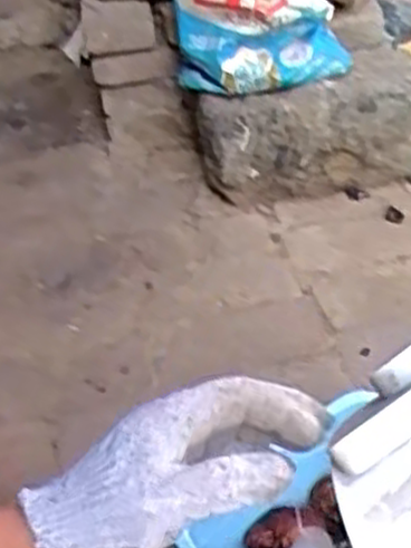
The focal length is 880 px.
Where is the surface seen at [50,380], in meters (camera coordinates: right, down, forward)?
(-0.209, 0.144, 1.208)

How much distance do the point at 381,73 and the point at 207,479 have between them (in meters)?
1.209

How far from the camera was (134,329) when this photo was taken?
4.199 ft

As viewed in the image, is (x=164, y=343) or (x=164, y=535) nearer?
(x=164, y=535)

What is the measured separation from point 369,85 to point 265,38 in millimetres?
194

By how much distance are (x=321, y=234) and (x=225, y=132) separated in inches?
8.83

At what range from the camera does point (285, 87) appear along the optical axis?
141.4 centimetres

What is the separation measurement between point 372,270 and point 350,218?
13.8 cm

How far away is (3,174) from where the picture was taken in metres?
1.638

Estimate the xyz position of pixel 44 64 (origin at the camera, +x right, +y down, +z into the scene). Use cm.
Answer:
(-34.0, -44.4, 191.9)

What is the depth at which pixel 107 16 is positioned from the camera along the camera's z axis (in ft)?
5.130

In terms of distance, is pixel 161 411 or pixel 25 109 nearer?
pixel 161 411

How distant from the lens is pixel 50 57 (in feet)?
6.319

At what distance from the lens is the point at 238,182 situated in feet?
4.689

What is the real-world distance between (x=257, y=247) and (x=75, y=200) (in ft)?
1.158

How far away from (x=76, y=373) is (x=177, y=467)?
0.813 meters

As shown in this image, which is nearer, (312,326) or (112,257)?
(312,326)

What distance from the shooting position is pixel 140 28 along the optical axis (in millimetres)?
1542

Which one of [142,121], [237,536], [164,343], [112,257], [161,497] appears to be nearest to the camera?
[161,497]

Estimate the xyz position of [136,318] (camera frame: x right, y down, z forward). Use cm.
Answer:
(-10.0, 6.6, 130.1)

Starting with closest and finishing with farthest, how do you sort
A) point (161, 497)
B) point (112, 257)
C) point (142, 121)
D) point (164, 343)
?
point (161, 497), point (164, 343), point (112, 257), point (142, 121)

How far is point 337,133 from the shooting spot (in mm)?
1440

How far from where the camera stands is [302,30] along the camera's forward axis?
4.575 feet
